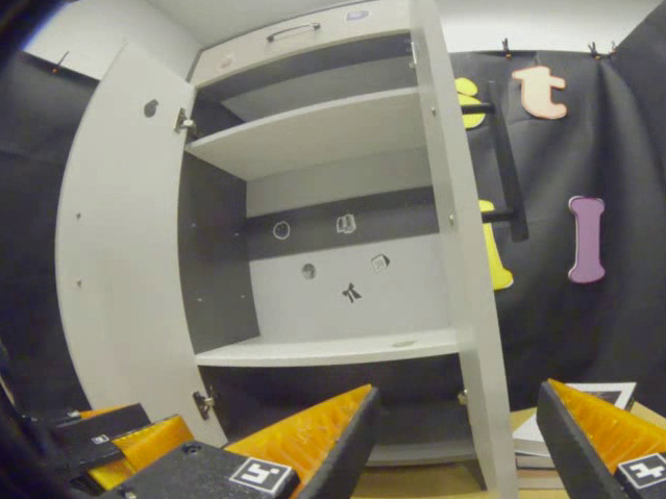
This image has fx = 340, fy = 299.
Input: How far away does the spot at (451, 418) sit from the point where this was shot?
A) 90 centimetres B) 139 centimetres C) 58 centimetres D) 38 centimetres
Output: C
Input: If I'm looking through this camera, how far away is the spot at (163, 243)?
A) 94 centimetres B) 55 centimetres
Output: B
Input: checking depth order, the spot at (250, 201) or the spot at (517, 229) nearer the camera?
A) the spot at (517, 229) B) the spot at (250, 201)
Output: A
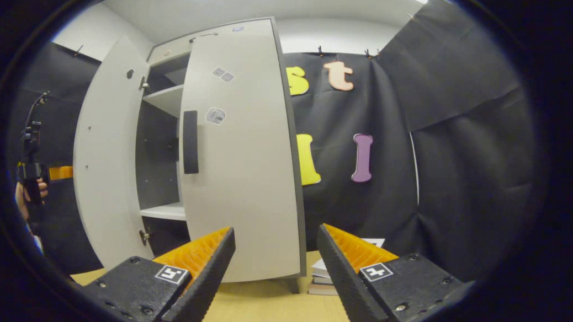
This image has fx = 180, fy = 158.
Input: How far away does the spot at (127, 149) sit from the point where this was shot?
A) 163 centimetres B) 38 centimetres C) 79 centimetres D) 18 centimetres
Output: B
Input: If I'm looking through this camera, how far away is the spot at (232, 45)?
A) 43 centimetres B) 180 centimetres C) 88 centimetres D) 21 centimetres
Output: A
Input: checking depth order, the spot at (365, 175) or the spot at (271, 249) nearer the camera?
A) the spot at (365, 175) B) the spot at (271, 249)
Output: B
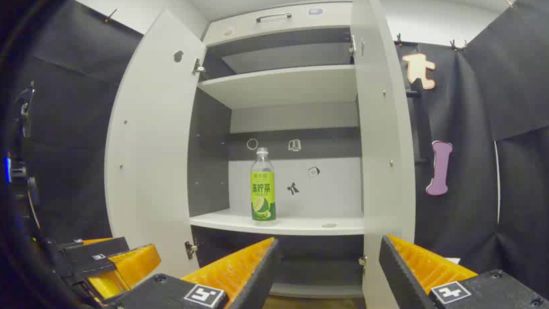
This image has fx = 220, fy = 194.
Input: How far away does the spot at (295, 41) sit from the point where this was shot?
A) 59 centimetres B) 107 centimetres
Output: A
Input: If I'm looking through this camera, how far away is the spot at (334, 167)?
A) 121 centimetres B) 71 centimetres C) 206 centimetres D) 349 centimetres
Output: B
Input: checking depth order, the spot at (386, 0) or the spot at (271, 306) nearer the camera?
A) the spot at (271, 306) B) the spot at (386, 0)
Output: A
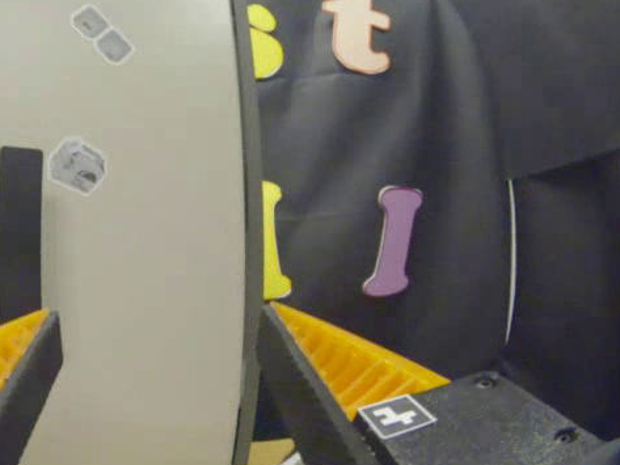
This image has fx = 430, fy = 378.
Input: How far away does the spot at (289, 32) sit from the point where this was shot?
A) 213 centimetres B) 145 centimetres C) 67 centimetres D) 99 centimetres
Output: D
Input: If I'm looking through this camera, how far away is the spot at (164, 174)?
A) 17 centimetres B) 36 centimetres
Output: B
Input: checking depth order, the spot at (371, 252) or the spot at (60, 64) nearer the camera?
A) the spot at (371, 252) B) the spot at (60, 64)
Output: B
